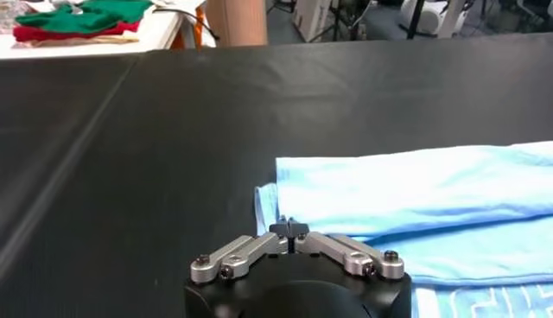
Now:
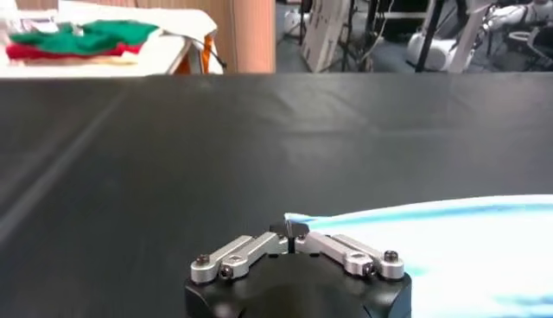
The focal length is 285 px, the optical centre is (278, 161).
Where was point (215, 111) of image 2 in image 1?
[212, 82]
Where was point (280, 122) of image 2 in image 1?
[271, 89]
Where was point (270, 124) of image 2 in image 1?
[263, 91]
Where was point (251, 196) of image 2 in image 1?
[249, 153]
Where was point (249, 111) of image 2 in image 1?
[243, 81]
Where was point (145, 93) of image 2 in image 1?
[147, 70]
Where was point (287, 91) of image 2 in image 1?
[277, 61]
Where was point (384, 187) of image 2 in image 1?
[364, 141]
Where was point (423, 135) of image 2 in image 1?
[402, 95]
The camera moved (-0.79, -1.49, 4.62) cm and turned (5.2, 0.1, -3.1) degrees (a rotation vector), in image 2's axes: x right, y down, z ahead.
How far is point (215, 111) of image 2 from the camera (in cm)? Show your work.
Match in image 1: (212, 82)
Lens distortion: small
With the camera's turn undone = (212, 82) rotated by (-5.2, -0.1, 3.1) degrees = (216, 106)
Parallax in y = 106 − 111 = -5 px, too small to triangulate
Depth by eye ≈ 37.0 cm
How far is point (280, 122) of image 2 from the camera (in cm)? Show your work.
Match in image 1: (271, 89)
Lens distortion: small
With the camera's turn undone = (271, 89) rotated by (-5.2, -0.1, 3.1) degrees = (274, 116)
Parallax in x = 274 − 280 = -6 px, too small to triangulate
Depth by eye ≈ 36.4 cm
